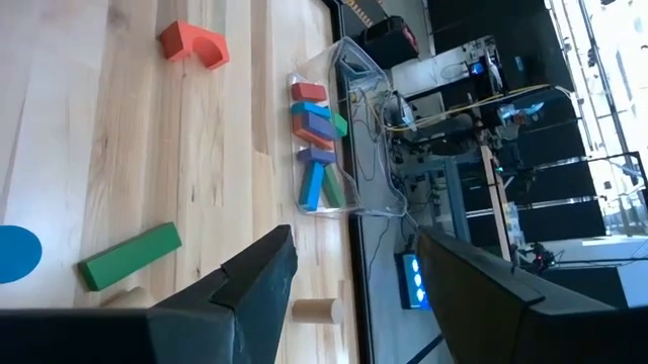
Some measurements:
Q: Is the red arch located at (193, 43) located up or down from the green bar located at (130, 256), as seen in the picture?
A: Up
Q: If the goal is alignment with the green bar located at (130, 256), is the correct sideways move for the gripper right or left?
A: Left
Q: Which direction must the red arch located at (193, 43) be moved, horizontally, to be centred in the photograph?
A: Right
